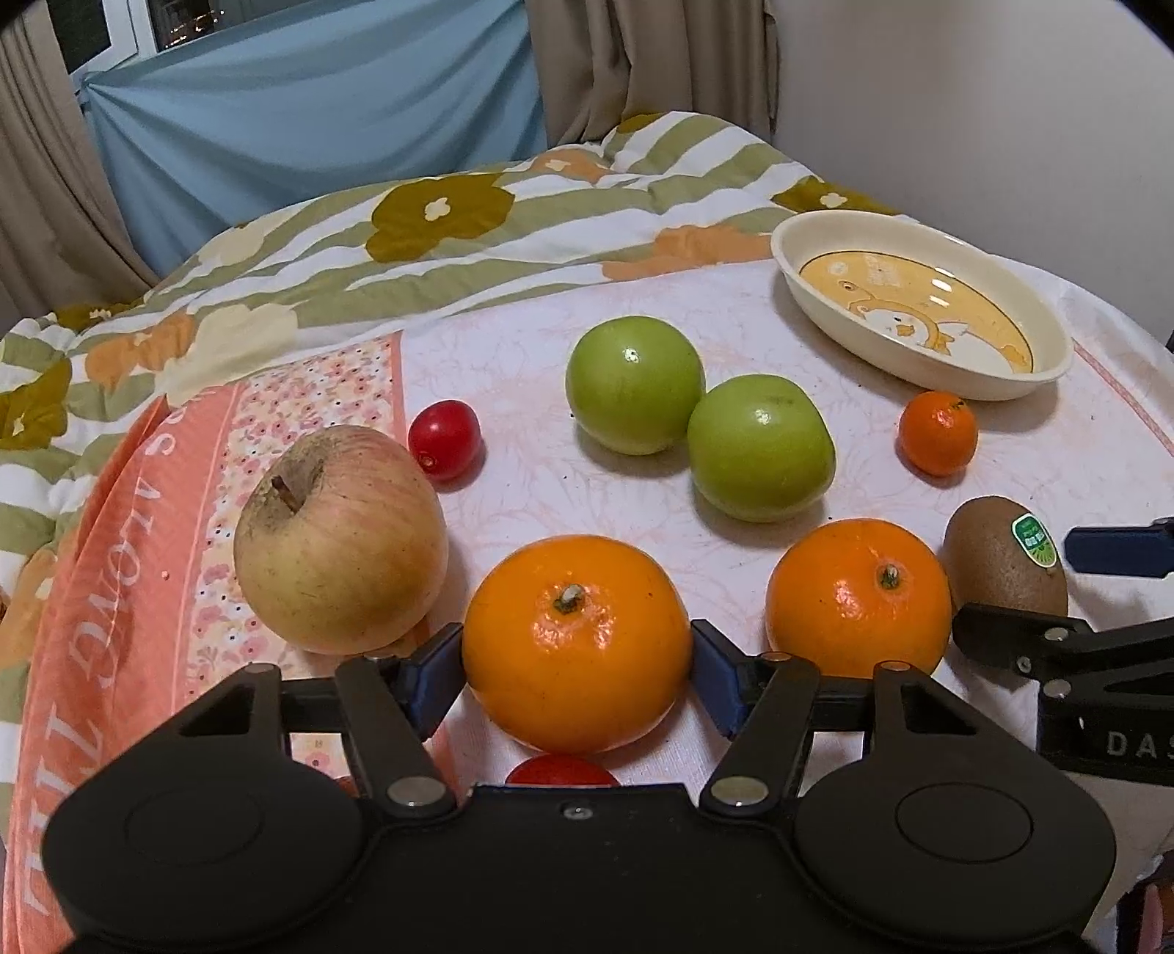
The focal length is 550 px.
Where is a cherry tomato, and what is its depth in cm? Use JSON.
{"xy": [446, 432], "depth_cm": 21.2}
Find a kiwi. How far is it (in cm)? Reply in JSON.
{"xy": [988, 564], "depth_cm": 14.0}
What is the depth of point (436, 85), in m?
1.052
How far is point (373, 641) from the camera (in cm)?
15.4
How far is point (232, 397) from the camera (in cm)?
28.9
